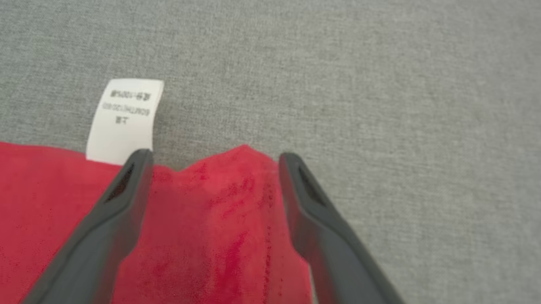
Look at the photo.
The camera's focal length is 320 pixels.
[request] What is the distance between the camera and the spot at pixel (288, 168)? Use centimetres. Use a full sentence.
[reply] The distance from the camera to the spot at pixel (288, 168) is 9.9 centimetres.
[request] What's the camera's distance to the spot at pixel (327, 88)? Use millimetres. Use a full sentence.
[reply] Relative to the camera, the spot at pixel (327, 88) sits at a depth of 155 millimetres.
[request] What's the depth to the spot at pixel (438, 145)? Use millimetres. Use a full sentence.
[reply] The range from the camera to the spot at pixel (438, 145) is 156 millimetres.
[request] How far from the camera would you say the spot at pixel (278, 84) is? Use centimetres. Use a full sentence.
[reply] Relative to the camera, the spot at pixel (278, 84) sits at a depth of 15.1 centimetres.
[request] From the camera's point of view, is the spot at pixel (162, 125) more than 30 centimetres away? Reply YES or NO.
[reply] NO.
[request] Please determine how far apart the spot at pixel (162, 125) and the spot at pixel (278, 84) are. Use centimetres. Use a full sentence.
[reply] The spot at pixel (278, 84) lies at a distance from the spot at pixel (162, 125) of about 5.6 centimetres.
